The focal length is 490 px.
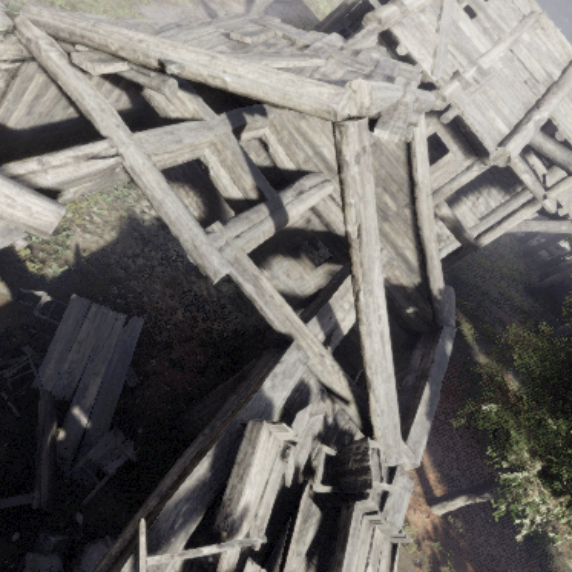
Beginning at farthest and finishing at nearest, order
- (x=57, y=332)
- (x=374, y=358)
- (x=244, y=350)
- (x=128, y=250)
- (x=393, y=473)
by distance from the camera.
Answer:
(x=128, y=250)
(x=244, y=350)
(x=57, y=332)
(x=393, y=473)
(x=374, y=358)

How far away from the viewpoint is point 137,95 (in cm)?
1157

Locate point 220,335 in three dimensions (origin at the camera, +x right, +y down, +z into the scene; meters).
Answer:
(-1.62, 1.15, 12.47)

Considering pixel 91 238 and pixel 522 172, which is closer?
pixel 91 238

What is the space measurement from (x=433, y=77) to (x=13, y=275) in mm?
10794

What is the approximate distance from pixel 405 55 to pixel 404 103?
6.89 m

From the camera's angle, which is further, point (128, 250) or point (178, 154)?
point (128, 250)

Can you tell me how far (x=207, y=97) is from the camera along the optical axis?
458 inches

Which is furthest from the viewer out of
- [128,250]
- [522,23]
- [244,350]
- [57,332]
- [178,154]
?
[522,23]

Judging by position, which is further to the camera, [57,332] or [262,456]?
[57,332]

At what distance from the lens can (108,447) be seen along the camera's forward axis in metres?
8.73

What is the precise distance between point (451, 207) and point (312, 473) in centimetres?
1414

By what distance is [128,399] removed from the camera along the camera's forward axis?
1006 centimetres

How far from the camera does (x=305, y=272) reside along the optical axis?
41.5ft

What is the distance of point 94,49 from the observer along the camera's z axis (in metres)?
6.80

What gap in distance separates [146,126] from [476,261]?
1755 cm

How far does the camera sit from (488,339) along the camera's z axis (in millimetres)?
19393

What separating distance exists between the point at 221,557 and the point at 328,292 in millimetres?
5308

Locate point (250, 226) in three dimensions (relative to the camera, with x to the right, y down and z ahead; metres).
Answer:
(-0.59, -1.04, 8.26)

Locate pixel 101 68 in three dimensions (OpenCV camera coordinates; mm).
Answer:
(-2487, -2957, 6407)

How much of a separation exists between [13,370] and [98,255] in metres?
3.92

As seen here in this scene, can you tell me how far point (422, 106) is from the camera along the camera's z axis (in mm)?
8728

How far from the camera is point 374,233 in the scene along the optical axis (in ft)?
20.7
